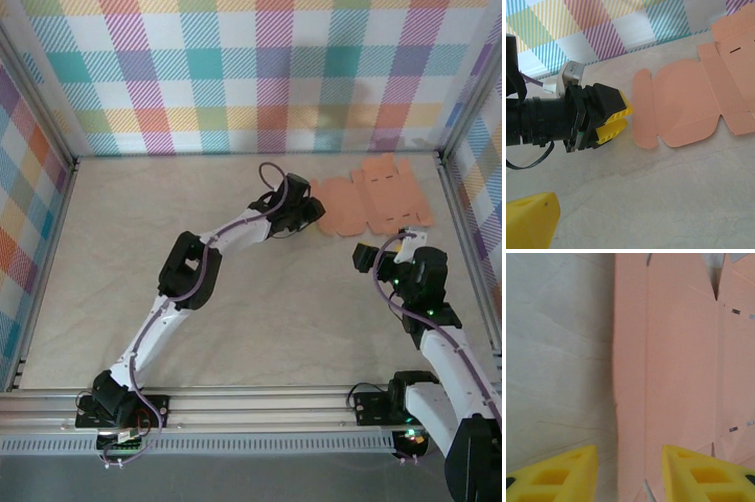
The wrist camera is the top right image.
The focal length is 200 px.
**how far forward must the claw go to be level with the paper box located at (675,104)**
10.4 in

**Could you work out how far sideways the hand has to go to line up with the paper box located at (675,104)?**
right: 1.1 in

